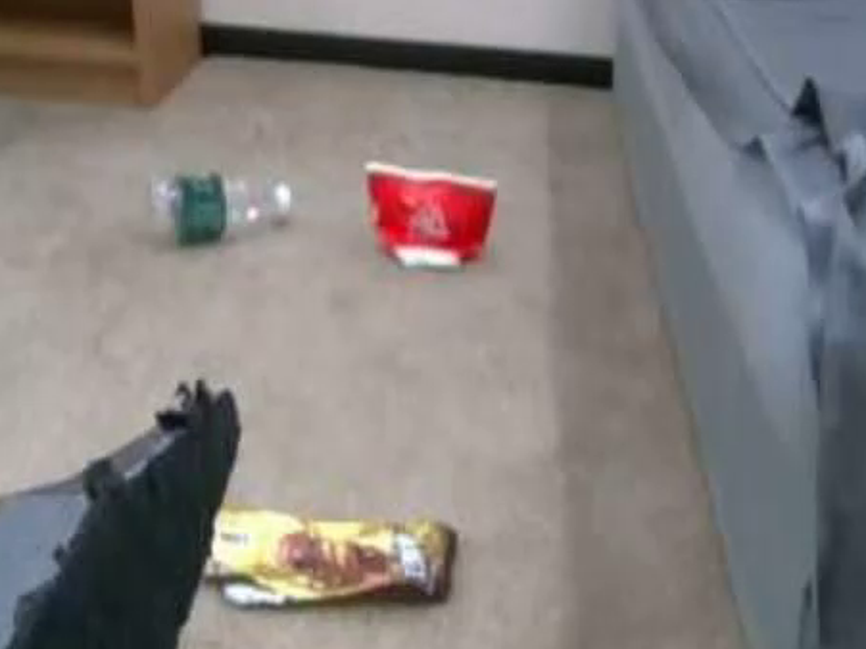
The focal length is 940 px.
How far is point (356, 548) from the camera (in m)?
0.73
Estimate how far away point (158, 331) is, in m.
1.00
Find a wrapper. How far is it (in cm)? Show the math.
Location: (335, 559)
Opposite edges: (328, 603), (333, 520)
Size in the image = sqrt((333 - 328)^2 + (603 - 520)^2) = 83 px
Actual size ≈ 6.1 cm
Depth = focal length * actual size / size in the image = 940 * 6.1 / 83 = 69.1 cm
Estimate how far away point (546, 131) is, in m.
1.64
